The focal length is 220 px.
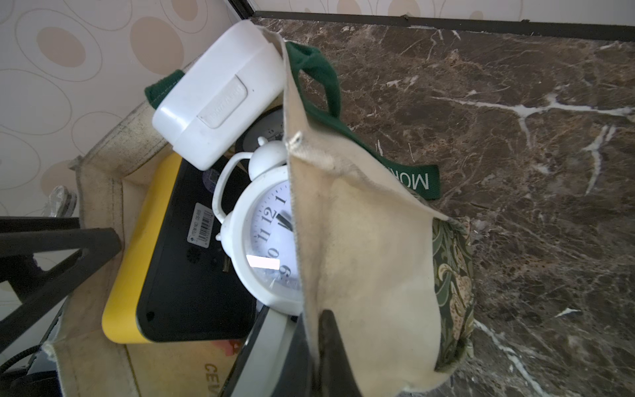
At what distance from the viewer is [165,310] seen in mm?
138

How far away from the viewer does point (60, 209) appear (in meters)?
0.349

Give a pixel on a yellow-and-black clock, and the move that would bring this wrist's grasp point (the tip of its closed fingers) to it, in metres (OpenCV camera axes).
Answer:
[137,261], offset (-0.118, -0.011, 0.050)

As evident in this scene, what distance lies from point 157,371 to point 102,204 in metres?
0.128

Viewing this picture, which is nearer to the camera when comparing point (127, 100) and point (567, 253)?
point (567, 253)

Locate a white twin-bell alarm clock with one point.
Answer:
[268, 248]

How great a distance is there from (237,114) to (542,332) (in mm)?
303

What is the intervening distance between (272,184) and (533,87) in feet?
1.053

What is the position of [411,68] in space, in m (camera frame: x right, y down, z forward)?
(0.140, -0.175, 0.327)

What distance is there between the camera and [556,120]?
237 millimetres

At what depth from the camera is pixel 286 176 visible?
12.6 cm

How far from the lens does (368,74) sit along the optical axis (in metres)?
0.356

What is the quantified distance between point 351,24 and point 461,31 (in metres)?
0.183

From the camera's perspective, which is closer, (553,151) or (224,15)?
(553,151)

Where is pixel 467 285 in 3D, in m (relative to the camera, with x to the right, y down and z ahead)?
(0.142, 0.078, 0.208)

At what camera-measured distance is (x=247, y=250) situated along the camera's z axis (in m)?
0.136

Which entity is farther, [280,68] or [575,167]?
[575,167]

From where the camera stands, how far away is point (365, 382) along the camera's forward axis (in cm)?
11.4

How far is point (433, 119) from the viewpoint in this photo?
11.51 inches
